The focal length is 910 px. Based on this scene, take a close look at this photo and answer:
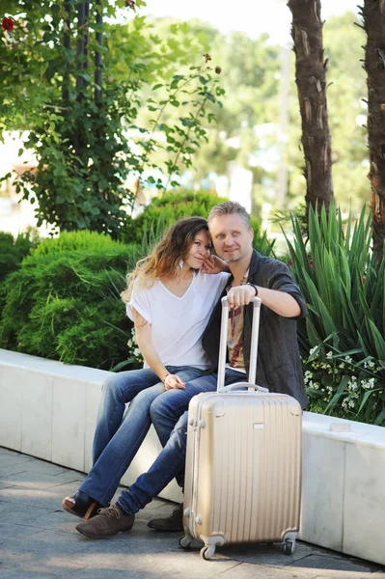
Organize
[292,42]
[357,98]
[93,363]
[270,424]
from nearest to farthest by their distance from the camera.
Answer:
[270,424]
[93,363]
[292,42]
[357,98]

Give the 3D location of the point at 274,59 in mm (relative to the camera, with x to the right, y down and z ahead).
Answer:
(4599, -12904, 50875)

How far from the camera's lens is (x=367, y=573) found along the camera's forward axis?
11.5 feet

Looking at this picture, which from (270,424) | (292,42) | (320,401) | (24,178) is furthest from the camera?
(24,178)

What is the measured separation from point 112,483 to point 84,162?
417 centimetres

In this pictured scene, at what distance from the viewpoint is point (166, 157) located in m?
38.7

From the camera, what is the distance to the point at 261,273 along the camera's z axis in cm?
394

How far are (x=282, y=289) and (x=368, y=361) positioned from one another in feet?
2.51

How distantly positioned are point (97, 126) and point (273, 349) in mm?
4210

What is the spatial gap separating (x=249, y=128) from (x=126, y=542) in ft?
125

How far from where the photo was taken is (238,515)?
3.50 m

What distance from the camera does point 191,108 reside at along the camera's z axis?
3412 cm

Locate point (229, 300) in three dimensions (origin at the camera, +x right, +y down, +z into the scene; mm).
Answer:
(146, 44, 3604)

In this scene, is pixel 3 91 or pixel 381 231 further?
pixel 3 91

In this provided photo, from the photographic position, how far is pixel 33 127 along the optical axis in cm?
745

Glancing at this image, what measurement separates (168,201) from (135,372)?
11.6 ft

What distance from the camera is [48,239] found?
6586mm

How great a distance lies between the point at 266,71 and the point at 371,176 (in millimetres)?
45376

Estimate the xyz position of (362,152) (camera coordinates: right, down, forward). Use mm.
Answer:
(5598, -4500, 29906)

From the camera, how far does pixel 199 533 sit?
353cm

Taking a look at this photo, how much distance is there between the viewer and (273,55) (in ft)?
171

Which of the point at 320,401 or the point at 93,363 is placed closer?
the point at 320,401
